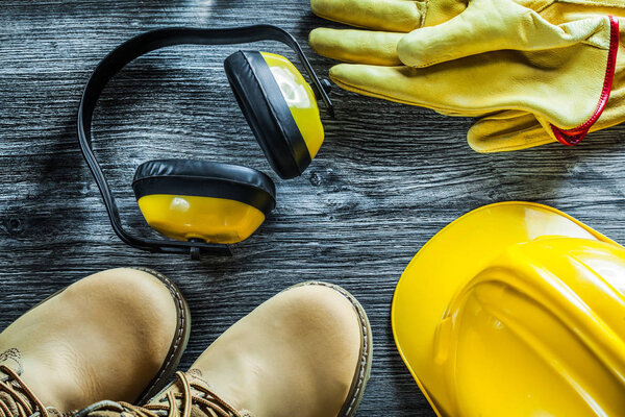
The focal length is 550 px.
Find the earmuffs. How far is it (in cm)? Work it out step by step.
Location: (205, 184)
Edges: (130, 244), (299, 46)
Span in pixels = √((299 − 130)² + (244 − 46)²) = 260 px
True span ≈ 16.4 cm
Depth = focal length × true span / span in pixels = 550 × 16.4 / 260 = 34.7 cm
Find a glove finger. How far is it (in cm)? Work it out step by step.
Location: (402, 87)
Edges: (331, 70), (490, 109)
Span in pixels = √((490 − 331)² + (109 − 70)²) = 164 px
True span ≈ 11.5 cm
Depth = focal length × true span / span in pixels = 550 × 11.5 / 164 = 38.6 cm
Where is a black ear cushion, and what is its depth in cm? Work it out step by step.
Location: (205, 181)
Edges: (134, 173), (275, 190)
Span in pixels = √((275 − 134)² + (190 − 173)²) = 142 px
True span ≈ 8.8 cm
Depth = focal length × true span / span in pixels = 550 × 8.8 / 142 = 34.1 cm
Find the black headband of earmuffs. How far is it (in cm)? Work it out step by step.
Location: (141, 50)
Edges: (105, 204), (222, 29)
Span in pixels = √((222 − 105)² + (204 − 29)²) = 211 px
True span ≈ 15.1 cm
Depth = focal length × true span / span in pixels = 550 × 15.1 / 211 = 39.4 cm
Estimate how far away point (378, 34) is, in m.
0.39
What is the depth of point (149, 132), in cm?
41.6
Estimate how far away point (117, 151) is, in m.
0.42
